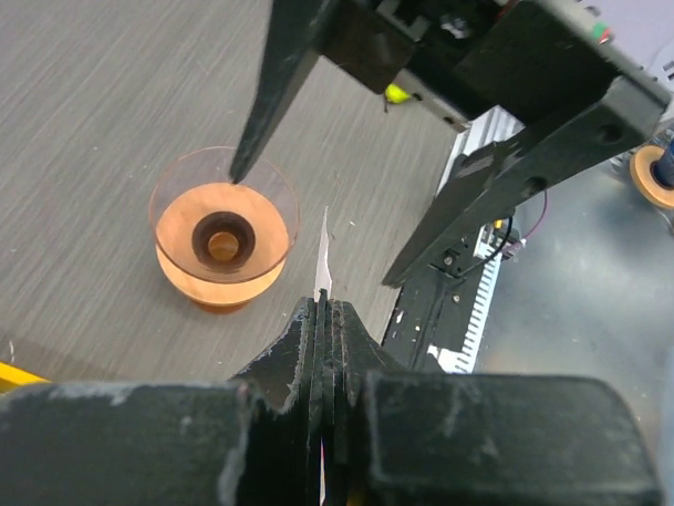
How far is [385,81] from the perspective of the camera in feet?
0.664

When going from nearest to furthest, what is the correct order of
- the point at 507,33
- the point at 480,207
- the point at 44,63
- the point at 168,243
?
1. the point at 507,33
2. the point at 480,207
3. the point at 168,243
4. the point at 44,63

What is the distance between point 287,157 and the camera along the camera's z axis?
0.612 meters

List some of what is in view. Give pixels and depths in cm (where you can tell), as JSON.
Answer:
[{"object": "filter", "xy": [324, 256]}, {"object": "dripper", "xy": [223, 239], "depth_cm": 42.0}]

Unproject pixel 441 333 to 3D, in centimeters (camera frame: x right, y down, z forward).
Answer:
(14.0, 10.9, 58.4)

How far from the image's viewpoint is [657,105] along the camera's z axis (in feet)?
0.453

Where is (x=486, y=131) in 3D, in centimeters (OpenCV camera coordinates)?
(25.0, -20.4, 72.5)

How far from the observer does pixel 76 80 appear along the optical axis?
569 mm

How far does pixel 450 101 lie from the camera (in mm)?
211

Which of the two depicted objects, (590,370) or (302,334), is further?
(590,370)

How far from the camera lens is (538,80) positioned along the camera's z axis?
0.505ft

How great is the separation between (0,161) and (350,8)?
0.529 m

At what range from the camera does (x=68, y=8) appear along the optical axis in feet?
1.969

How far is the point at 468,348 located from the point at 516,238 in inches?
7.65

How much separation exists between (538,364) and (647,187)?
0.393 m

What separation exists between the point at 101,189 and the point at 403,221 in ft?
1.312

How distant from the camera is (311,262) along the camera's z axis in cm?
57.1

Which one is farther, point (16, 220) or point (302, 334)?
point (16, 220)
